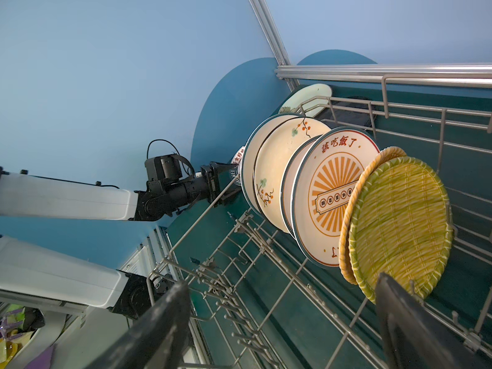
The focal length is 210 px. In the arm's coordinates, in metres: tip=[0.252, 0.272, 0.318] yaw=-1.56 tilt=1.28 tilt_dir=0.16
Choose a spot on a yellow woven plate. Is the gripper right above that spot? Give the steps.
Yellow woven plate: at (399, 225)
Where the gripper would land: (371, 356)
Error right in the image ≈ 0.086 m
Error up in the image ≈ 0.113 m
Image right, in the arm's axes = (cos(yaw), sin(yaw)) = (cos(-1.56), sin(-1.56)) = (0.011, -1.000)
Image up, in the arm's axes = (-sin(yaw), cos(yaw)) = (1.000, 0.011)
Move = error right × image right + error up × image up = 0.086 × (0.011, -1.000) + 0.113 × (1.000, 0.011) = (0.114, -0.085) m
Target = tip + move = (0.252, 0.272) + (0.114, -0.085) = (0.366, 0.187) m
Length of the move = √(0.114² + (-0.085)²) = 0.142 m
Lined up (within 0.02 m)? 0.142 ≥ 0.02, so no
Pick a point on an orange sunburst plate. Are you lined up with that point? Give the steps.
Orange sunburst plate: at (331, 192)
Where the gripper would land: (371, 356)
Error right in the image ≈ 0.014 m (as if seen from straight overhead; perspective puts the point's pixel left of the landing spot)
Error up in the image ≈ 0.169 m
Image right, in the arm's axes = (cos(yaw), sin(yaw)) = (cos(-1.56), sin(-1.56)) = (0.011, -1.000)
Image up, in the arm's axes = (-sin(yaw), cos(yaw)) = (1.000, 0.011)
Move = error right × image right + error up × image up = 0.014 × (0.011, -1.000) + 0.169 × (1.000, 0.011) = (0.169, -0.012) m
Target = tip + move = (0.252, 0.272) + (0.169, -0.012) = (0.421, 0.260) m
Length of the move = √(0.169² + (-0.012)²) = 0.169 m
Lined up (within 0.02 m)? 0.169 ≥ 0.02, so no
